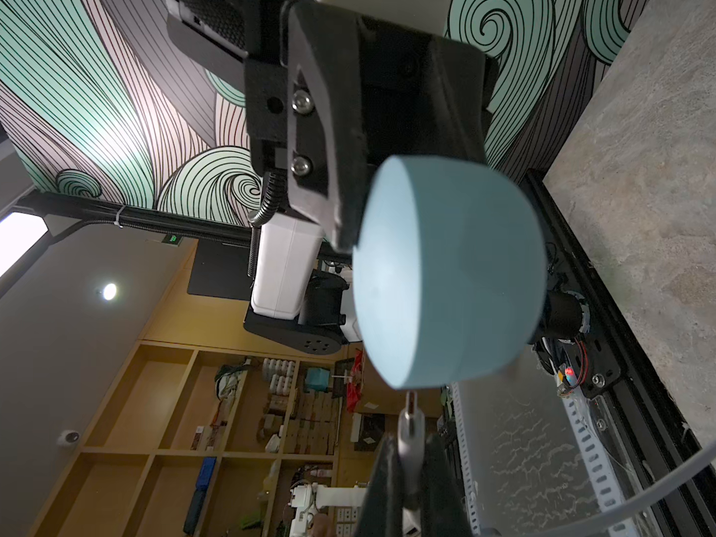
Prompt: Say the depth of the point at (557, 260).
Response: 19.6 inches.

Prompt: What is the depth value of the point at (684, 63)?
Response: 13.3 inches.

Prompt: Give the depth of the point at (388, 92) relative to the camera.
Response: 5.1 inches.

